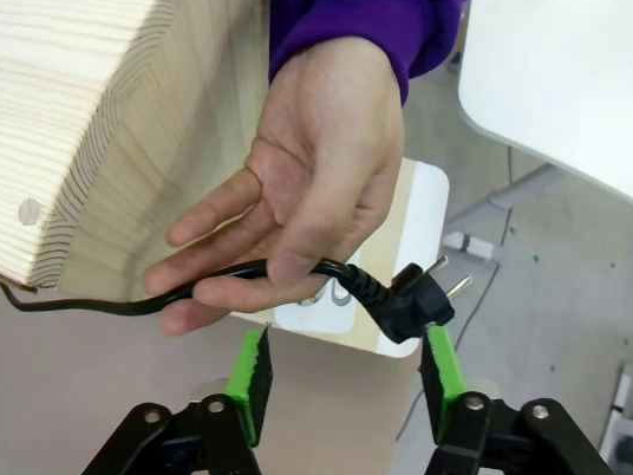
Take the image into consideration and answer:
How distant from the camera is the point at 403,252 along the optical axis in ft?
1.36

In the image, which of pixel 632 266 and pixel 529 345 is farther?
pixel 632 266

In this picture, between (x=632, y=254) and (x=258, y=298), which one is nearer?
(x=258, y=298)

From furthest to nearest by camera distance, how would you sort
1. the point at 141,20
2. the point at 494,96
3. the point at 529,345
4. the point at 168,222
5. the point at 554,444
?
the point at 529,345 → the point at 494,96 → the point at 168,222 → the point at 141,20 → the point at 554,444

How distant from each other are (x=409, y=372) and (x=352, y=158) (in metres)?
0.34

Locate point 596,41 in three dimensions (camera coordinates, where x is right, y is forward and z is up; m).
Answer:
(0.497, 0.590, 0.349)

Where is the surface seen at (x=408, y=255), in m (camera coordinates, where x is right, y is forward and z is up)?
(0.090, 0.414, -0.018)

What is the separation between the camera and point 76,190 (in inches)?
4.56

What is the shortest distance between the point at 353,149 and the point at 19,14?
5.57 inches

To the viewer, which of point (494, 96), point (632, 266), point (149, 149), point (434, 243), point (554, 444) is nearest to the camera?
point (554, 444)

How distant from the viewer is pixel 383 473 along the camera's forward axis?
1.364ft

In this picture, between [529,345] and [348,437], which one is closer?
[348,437]

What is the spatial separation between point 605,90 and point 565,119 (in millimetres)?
135

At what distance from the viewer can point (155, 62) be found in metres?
0.14

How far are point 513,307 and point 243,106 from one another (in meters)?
1.36

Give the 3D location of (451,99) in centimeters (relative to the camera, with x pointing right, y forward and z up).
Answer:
(52.1, 154.5, 53.3)

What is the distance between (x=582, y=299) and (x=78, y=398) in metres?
1.66

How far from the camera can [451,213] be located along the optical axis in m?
1.45

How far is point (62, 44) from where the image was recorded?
0.374 ft

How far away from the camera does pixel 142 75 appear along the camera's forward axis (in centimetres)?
13.2

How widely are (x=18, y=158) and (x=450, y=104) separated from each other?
1.63m

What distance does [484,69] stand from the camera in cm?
54.2

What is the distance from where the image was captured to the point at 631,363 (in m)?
1.41
